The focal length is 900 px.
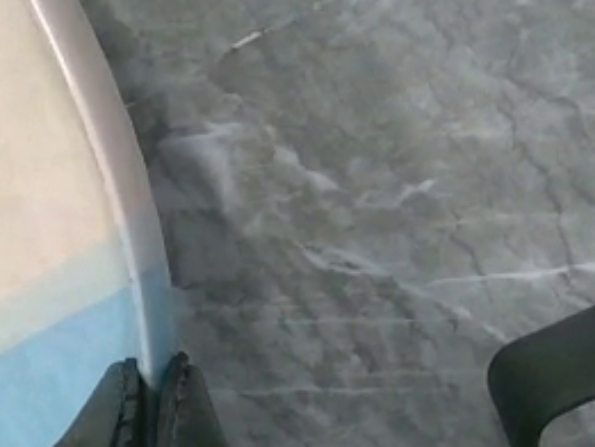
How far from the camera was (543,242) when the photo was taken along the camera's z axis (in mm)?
236

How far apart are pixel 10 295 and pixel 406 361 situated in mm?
120

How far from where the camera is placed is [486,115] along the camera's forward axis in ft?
0.76

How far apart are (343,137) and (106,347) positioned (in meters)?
0.11

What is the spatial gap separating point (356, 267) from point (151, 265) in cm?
11.3

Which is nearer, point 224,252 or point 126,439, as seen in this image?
point 126,439

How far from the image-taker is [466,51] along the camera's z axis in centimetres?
23.1

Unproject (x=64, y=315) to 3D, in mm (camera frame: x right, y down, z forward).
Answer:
(-40, 16, 150)

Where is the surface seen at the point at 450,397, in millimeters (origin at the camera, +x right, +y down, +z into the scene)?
(40, 47, 243)

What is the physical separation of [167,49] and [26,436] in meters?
0.11

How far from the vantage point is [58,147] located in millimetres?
135

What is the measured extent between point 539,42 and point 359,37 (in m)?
0.04

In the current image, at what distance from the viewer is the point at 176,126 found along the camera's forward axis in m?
0.24

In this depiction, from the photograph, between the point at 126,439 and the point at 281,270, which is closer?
the point at 126,439

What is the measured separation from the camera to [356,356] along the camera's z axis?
24.3cm

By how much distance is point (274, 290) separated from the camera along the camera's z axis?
0.794 feet

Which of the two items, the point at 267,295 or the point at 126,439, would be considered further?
the point at 267,295

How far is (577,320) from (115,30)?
13.8 cm

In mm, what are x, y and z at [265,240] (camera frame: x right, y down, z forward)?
(-9, 5, 240)

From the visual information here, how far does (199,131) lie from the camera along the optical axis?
23.7cm

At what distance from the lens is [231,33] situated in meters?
0.23
